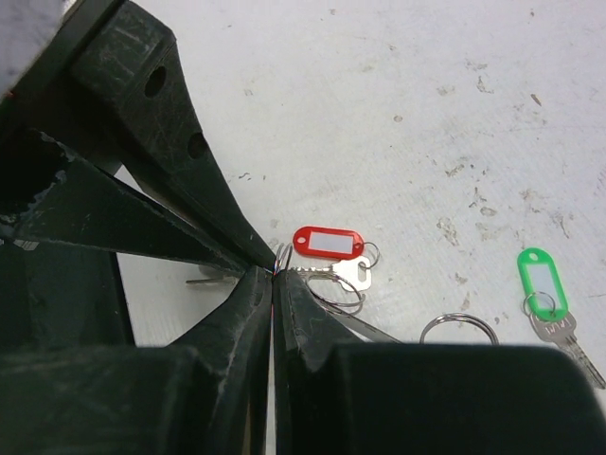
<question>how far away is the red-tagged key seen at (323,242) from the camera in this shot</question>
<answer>About 0.287m</answer>
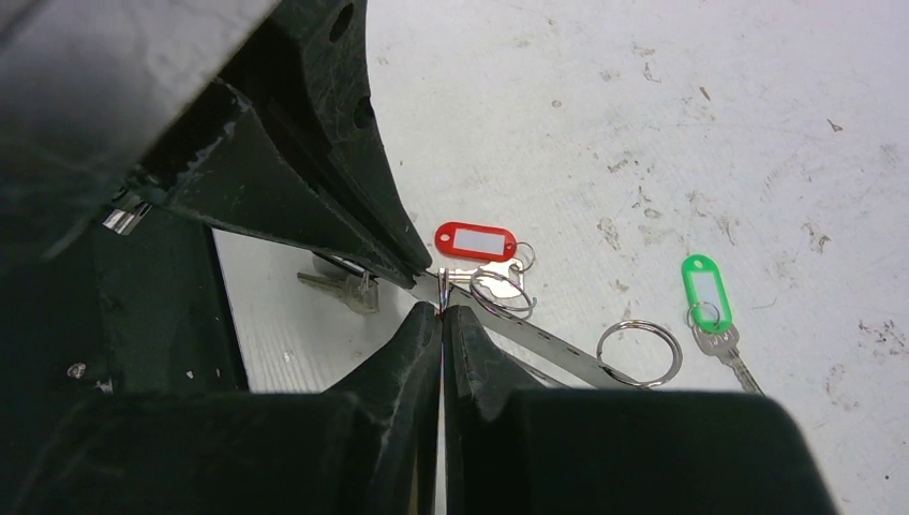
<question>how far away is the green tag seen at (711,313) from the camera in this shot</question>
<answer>About 0.267m</answer>
